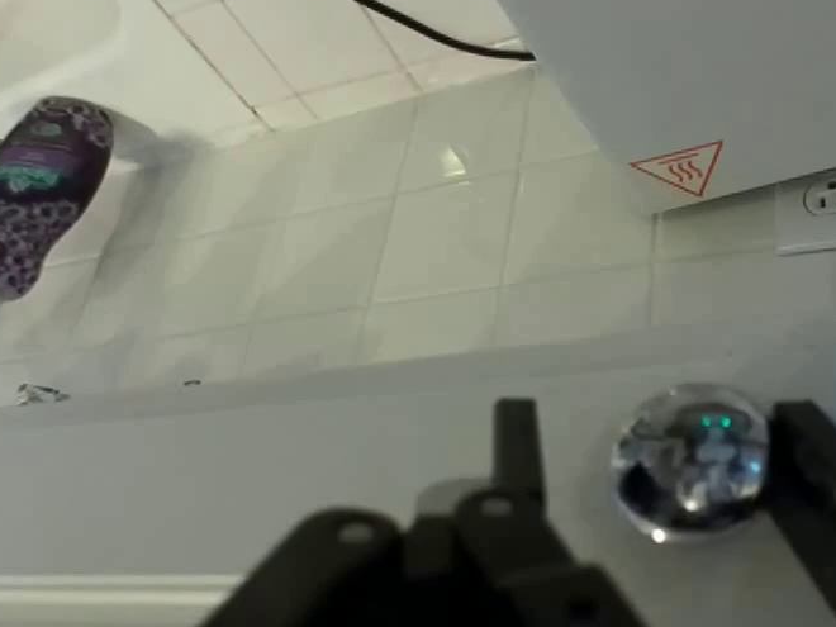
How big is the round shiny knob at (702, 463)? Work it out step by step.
Physical span: about 2.9 cm
Edge pixels: (611, 463), (768, 463)
Apparent span = 768 - 611 = 157 px
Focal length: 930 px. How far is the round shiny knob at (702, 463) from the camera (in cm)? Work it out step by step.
Depth = focal length * physical span / apparent span = 930 * 2.9 / 157 = 17.2 cm
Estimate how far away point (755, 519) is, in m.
0.169
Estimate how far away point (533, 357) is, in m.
0.214
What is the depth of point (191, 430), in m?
0.250
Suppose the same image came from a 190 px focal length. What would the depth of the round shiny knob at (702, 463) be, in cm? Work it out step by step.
Depth = focal length * physical span / apparent span = 190 * 2.9 / 157 = 3.5 cm
